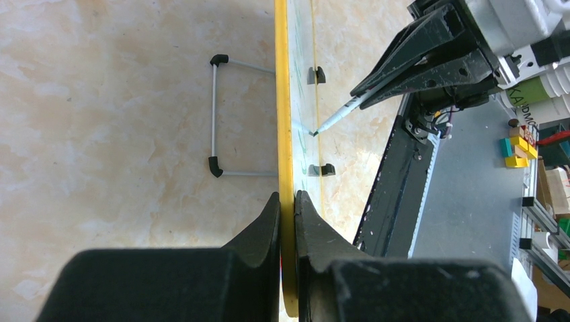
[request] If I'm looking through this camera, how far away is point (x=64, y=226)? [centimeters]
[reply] 26.3 cm
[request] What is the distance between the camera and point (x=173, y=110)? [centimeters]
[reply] 33.5 cm
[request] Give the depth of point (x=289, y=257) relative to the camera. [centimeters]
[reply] 12.1 cm
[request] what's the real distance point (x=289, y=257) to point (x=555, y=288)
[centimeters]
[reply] 101.7 cm
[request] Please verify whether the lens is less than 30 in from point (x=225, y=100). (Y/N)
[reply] Y
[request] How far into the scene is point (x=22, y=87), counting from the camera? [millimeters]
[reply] 265 mm
